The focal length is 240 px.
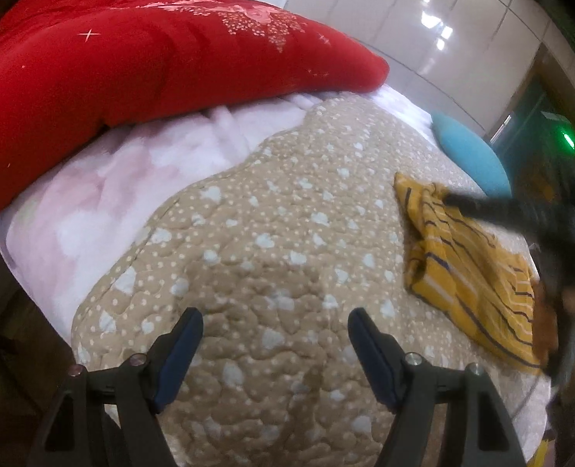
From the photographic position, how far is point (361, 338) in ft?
0.306

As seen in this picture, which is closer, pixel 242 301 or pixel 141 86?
pixel 242 301

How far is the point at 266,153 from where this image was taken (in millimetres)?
244

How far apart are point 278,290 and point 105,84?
21.6 cm

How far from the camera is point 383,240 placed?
23.1 centimetres

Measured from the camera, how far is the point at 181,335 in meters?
0.083

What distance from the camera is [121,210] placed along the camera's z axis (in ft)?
0.461

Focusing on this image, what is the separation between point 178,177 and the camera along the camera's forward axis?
0.627 feet

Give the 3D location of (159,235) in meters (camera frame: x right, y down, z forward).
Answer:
(-0.082, 0.000, 0.137)

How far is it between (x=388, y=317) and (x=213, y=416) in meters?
0.145

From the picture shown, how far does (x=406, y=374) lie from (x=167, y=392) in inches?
3.26

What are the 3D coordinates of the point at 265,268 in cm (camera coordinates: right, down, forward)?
(-1.5, 2.3, 15.5)

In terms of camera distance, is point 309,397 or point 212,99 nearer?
point 309,397

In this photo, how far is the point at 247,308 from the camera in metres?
0.132

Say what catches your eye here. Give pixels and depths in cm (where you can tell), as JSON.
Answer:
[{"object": "beige quilt", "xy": [263, 259], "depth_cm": 15.9}, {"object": "thick red duvet", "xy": [131, 66], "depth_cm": 13.1}, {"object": "pale pink blanket", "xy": [104, 189], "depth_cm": 14.1}, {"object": "green light", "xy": [567, 138]}, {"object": "small yellow shirt", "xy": [469, 275]}, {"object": "blue cushion", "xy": [469, 155], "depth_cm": 62.3}]

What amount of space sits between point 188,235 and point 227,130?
0.153 metres

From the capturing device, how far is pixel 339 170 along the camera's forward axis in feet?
0.897

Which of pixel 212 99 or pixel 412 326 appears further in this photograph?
pixel 212 99
